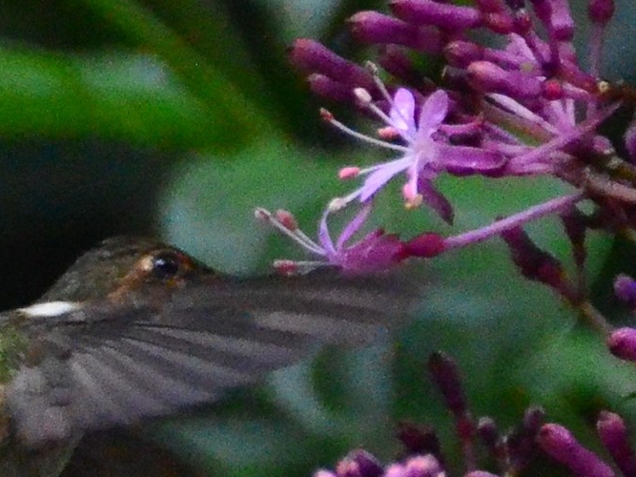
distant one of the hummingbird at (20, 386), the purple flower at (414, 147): hummingbird
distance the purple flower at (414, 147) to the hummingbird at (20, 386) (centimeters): 5.8
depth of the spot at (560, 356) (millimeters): 301
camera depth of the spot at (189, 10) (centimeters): 34.7
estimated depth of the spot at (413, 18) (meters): 0.220
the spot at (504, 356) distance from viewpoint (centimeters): 29.9
